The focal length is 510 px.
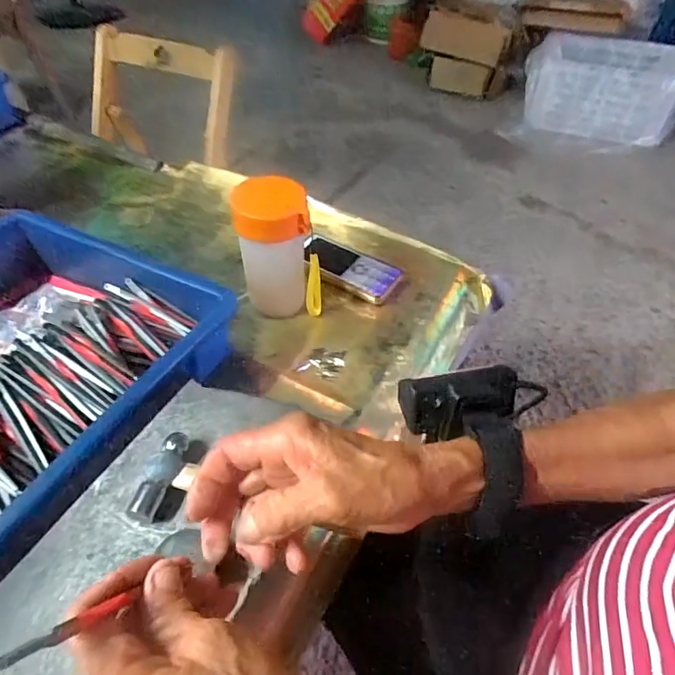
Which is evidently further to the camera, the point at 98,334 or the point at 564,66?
the point at 564,66

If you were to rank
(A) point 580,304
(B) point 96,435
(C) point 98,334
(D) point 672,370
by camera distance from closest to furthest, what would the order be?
1. (B) point 96,435
2. (C) point 98,334
3. (D) point 672,370
4. (A) point 580,304

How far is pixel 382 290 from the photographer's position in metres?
0.56

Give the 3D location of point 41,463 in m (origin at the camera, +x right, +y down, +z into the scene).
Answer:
(-0.210, 0.090, 0.365)

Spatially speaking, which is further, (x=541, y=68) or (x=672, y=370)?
(x=541, y=68)

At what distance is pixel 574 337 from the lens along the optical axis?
125.9 centimetres

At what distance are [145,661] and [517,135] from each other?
80.12 inches

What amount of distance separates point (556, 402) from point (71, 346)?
1021mm

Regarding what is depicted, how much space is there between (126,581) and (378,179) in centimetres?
164.3

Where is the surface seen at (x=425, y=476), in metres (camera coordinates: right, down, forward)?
(0.042, 0.067, 0.248)

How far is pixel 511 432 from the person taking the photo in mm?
283

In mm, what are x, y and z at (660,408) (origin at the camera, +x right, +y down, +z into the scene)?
(186, 41, 296)

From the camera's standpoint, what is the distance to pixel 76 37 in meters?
2.17

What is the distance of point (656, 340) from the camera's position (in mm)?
1240

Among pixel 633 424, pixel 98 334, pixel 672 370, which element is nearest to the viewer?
pixel 633 424

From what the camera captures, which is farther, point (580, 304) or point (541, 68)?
point (541, 68)

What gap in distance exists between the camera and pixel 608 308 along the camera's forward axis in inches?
51.72

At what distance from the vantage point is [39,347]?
414 mm

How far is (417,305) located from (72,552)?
0.39 meters

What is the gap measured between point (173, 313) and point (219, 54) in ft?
2.45

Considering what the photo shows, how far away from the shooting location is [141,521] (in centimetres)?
33.0

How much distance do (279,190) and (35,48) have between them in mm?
1863

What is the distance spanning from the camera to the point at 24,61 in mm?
1700
